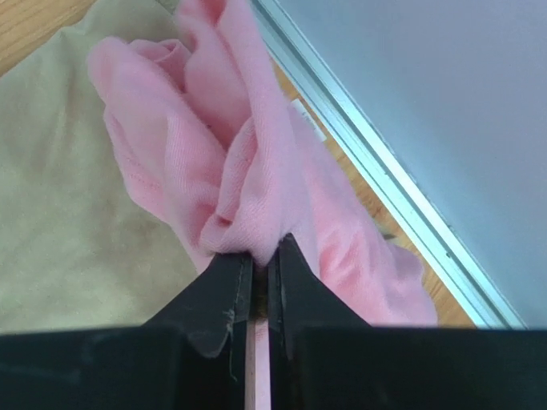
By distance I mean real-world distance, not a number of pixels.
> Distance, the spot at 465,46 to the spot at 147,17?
17.6 cm
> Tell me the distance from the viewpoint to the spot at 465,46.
27.3 cm
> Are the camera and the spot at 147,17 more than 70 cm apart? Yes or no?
no
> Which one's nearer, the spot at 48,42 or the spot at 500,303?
the spot at 48,42
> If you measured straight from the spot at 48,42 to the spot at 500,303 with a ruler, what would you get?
34.9 cm
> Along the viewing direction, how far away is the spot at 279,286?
10.1 cm
